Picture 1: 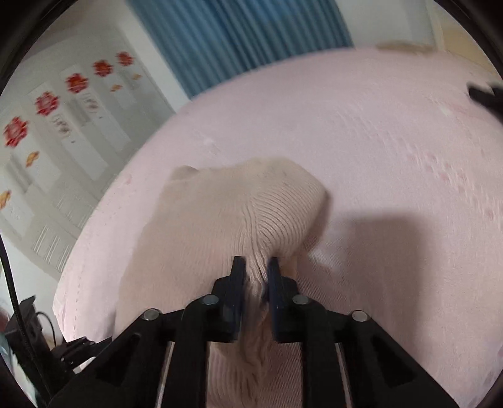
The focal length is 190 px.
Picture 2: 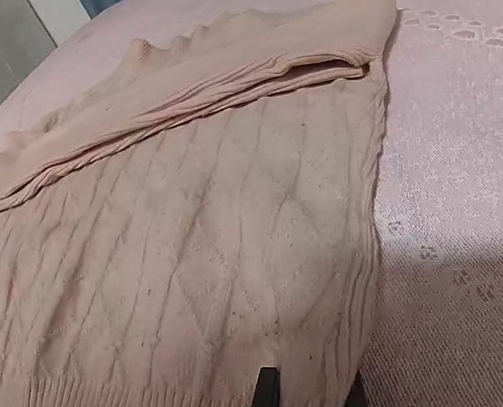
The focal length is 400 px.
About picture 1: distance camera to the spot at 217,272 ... 4.8 inches
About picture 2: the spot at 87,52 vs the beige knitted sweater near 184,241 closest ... the beige knitted sweater near 184,241
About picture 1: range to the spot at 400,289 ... 4.2 inches
